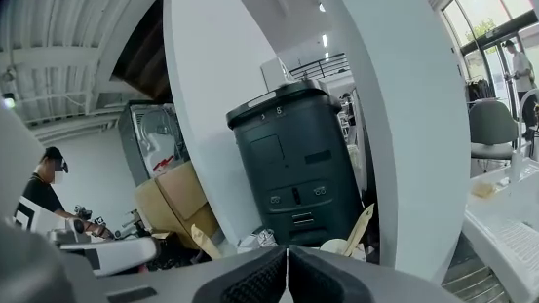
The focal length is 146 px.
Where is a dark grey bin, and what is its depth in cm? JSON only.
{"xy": [291, 160], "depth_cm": 65.8}
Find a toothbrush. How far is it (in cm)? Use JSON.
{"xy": [362, 226], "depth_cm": 23.6}
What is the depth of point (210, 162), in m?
0.753
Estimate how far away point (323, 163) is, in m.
0.636
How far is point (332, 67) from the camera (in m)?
4.746
